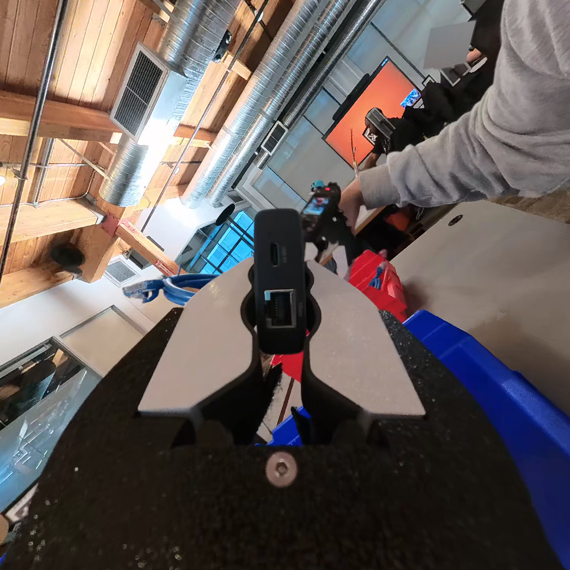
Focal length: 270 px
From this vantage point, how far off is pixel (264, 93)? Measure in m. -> 4.235m.
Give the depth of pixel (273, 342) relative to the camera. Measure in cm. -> 9.7cm.
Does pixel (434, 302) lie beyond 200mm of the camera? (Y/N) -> Y.
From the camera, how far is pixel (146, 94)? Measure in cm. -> 223.7cm.
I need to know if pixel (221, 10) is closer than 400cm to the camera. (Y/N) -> Y.
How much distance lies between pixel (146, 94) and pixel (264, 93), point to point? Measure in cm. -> 258.7cm.
